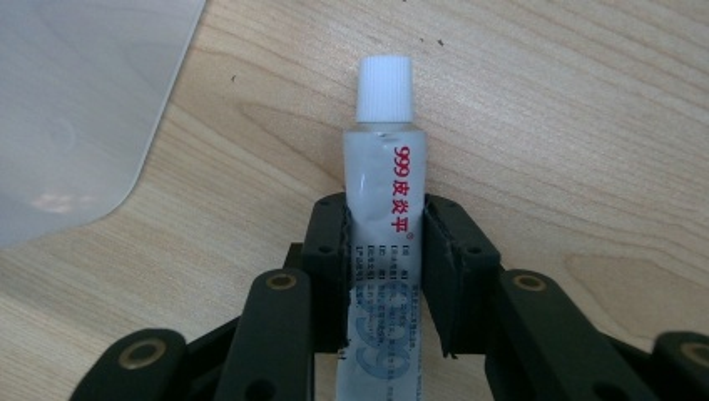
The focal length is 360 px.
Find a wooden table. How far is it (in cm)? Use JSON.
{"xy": [587, 126], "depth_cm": 10.6}
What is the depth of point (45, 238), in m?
0.12
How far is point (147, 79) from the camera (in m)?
0.11
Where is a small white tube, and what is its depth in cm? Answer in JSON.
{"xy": [385, 159], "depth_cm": 8.3}
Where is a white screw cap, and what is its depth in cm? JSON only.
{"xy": [385, 86], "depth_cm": 8.1}
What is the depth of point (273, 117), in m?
0.11
